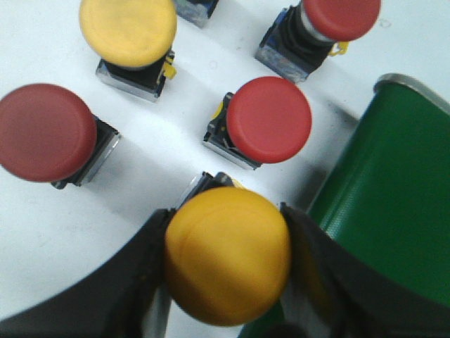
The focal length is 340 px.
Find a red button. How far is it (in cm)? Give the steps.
Position in the image: (47, 123)
Edges: (48, 84), (48, 181)
Size in the image = 181 − 84 = 97 px
True size ≈ 3.7 cm
Distance from the camera = focal length × true size / size in the image = 340 × 3.7 / 97 = 13.0 cm
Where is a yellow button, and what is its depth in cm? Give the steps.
Position in the image: (130, 33)
Edges: (84, 33), (174, 33)
Size in the image = 174 − 84 = 90 px
True size ≈ 3.5 cm
Distance from the camera = focal length × true size / size in the image = 340 × 3.5 / 90 = 13.2 cm
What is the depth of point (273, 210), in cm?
10.8
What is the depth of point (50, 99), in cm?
13.2
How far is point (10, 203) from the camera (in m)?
0.195
